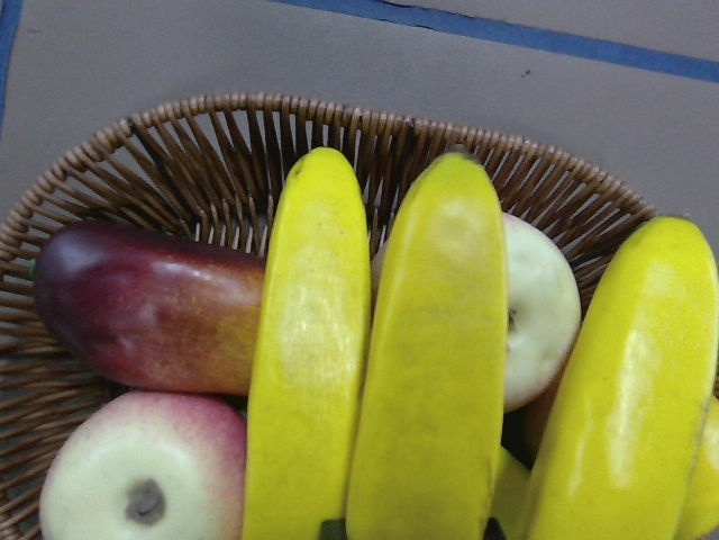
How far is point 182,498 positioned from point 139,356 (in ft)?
0.17

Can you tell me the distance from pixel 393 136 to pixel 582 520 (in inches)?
5.70

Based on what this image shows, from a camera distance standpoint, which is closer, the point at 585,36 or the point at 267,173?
the point at 267,173

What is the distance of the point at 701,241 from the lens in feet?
0.52

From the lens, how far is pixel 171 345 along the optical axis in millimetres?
185

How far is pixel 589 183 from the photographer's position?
209 millimetres

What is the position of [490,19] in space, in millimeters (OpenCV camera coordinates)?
(62, -119, 248)

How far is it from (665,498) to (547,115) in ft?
0.57

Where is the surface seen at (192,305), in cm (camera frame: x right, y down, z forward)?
(-6.0, 1.3, 18.5)

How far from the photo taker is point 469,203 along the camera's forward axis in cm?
13.8

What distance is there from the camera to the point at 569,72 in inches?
9.84

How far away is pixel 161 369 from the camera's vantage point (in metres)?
0.19

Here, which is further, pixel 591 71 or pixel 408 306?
pixel 591 71

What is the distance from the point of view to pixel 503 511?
16.4 cm

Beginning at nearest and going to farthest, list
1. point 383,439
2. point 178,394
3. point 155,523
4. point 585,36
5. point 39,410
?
point 383,439 < point 155,523 < point 178,394 < point 39,410 < point 585,36

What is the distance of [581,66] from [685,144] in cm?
6.4

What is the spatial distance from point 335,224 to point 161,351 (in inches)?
3.19

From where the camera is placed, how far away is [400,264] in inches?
5.44

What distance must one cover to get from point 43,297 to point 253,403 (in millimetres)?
97

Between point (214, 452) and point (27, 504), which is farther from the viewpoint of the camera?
point (27, 504)

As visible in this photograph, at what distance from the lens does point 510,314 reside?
17.5 centimetres

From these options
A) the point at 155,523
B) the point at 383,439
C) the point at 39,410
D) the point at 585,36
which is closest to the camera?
the point at 383,439

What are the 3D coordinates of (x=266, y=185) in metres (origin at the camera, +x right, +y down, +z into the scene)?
(-0.042, -0.037, 0.231)
